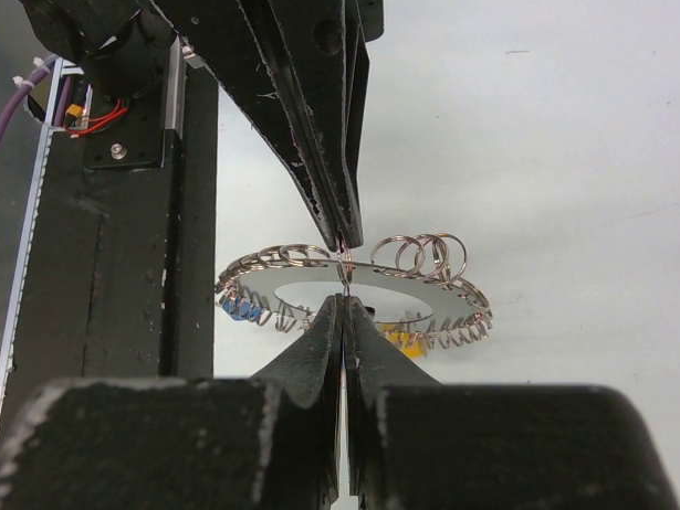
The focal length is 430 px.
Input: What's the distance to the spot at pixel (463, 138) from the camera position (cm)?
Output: About 41.9 centimeters
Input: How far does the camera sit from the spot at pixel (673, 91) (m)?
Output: About 0.442 meters
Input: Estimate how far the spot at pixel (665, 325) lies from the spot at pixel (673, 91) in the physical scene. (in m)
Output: About 0.255 meters
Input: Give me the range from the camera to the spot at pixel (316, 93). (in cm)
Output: About 13.1 centimeters
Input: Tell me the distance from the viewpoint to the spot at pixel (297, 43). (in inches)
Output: About 4.7 inches
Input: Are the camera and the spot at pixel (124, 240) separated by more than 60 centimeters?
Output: No
